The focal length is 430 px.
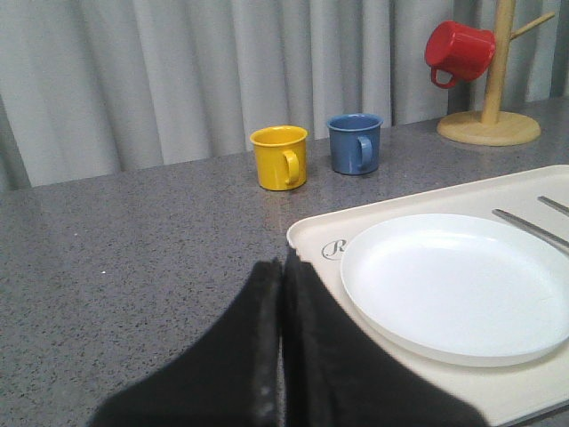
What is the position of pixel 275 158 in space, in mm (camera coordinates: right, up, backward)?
(-13, 45, -564)

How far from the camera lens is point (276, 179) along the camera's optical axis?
0.579 m

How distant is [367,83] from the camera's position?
0.762 metres

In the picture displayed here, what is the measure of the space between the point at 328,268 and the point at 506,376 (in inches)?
6.74

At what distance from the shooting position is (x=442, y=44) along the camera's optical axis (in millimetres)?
649

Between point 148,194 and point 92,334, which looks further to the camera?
point 148,194

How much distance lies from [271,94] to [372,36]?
195 millimetres

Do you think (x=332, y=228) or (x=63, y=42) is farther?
(x=63, y=42)

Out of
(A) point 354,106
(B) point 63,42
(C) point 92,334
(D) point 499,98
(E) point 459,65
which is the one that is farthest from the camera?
(A) point 354,106

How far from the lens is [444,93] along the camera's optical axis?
0.805 meters

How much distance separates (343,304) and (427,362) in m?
0.088

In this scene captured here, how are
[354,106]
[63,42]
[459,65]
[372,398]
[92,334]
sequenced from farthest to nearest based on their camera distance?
[354,106]
[459,65]
[63,42]
[92,334]
[372,398]

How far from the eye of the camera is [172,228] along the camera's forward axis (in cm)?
51.4

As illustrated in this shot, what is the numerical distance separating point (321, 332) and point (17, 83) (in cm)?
66.5

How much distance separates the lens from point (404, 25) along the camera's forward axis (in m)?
0.746

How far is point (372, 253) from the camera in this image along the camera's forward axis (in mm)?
419

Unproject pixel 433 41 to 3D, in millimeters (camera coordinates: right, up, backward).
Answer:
(228, 235, -676)

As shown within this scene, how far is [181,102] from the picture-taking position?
2.220 ft

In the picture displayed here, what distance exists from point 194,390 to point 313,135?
0.727m

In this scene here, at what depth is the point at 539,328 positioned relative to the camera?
318 millimetres

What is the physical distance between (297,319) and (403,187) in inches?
19.57

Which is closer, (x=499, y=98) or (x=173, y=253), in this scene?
(x=173, y=253)

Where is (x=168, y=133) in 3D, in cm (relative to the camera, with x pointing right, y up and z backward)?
(-18.5, 9.5, -69.1)
